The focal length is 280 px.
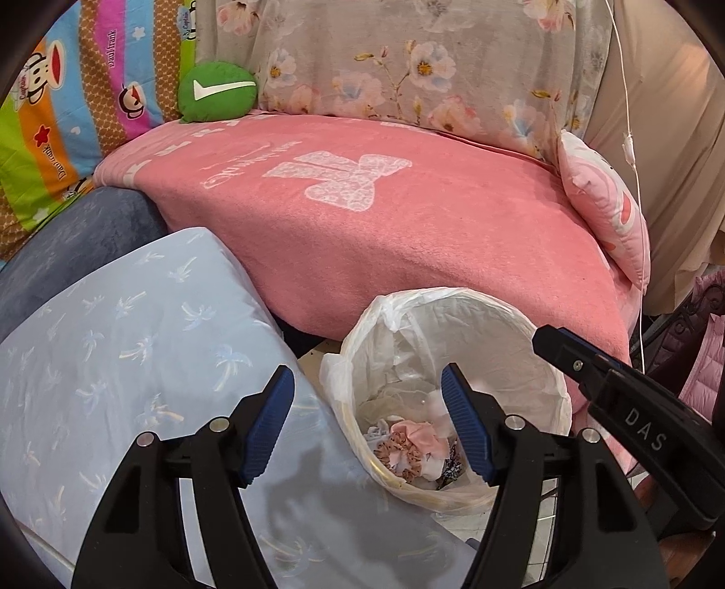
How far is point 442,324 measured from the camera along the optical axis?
35.3 centimetres

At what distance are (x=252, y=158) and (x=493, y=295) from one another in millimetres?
528

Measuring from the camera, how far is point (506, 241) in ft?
1.234

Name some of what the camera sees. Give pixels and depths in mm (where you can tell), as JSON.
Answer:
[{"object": "grey flowered cloth", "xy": [408, 59], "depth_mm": 631}, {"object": "pink pillow", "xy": [607, 213]}, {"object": "green round cushion", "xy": [216, 92], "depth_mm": 761}, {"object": "striped cartoon sheet", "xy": [59, 127]}, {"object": "pale blue pillow", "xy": [127, 363]}, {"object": "pink blanket", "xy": [408, 236], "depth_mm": 351}]

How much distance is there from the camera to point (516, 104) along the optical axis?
615 millimetres

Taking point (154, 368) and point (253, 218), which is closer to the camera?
point (154, 368)

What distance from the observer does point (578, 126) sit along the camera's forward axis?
54.5 cm

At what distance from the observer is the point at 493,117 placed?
2.214ft

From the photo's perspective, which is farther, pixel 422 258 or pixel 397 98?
pixel 397 98

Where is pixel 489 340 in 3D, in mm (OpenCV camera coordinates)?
(159, 58, 341)

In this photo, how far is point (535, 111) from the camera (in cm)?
60.4

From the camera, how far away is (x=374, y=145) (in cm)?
61.0

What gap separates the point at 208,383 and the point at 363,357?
0.543ft

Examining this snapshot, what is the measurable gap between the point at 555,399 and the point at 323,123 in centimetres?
90.0

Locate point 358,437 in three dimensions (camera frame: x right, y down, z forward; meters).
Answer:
(-0.008, 0.108, 0.193)

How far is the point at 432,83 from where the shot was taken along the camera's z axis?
2.198 feet

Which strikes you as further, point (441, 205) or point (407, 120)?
point (407, 120)

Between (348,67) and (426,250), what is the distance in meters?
0.823
